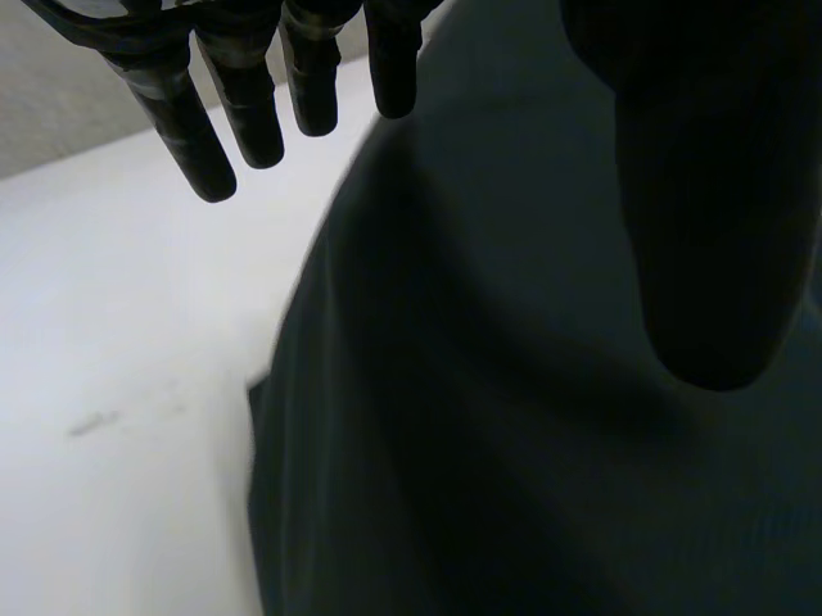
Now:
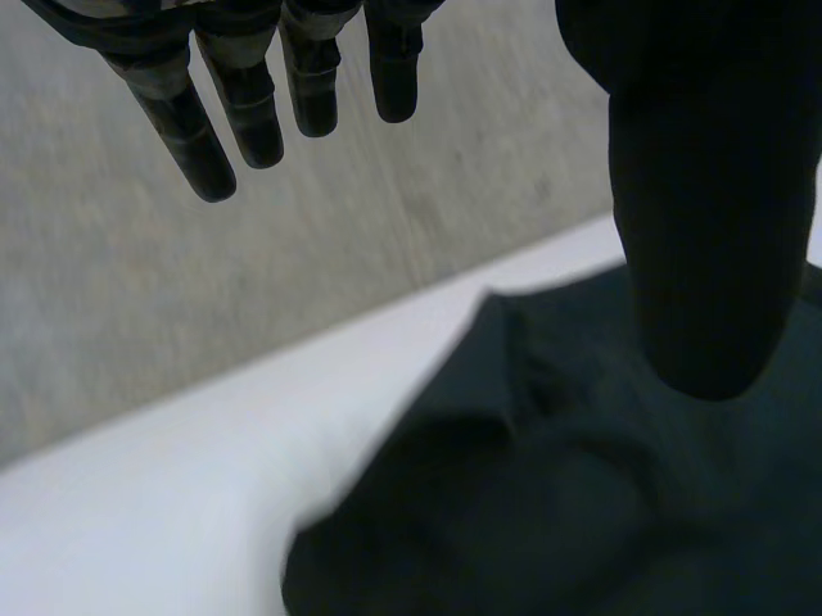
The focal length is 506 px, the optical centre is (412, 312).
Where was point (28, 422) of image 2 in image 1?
out of view
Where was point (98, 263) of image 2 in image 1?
out of view
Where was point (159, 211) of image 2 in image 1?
out of view
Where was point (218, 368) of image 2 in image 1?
[111, 138]
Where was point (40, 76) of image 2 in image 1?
out of view
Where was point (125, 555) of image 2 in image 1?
[45, 242]
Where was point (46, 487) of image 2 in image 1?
out of view
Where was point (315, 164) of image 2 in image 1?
out of view
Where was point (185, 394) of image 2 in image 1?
[82, 158]
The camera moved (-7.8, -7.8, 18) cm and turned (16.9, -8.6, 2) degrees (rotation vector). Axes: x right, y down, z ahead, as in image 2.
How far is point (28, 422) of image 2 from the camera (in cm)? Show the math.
Same point in image 1: out of view, so can't triangulate
Depth by eye ≈ 55.5 cm
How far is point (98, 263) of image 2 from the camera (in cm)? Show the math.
Same point in image 1: out of view, so can't triangulate
Depth by eye ≈ 53.8 cm
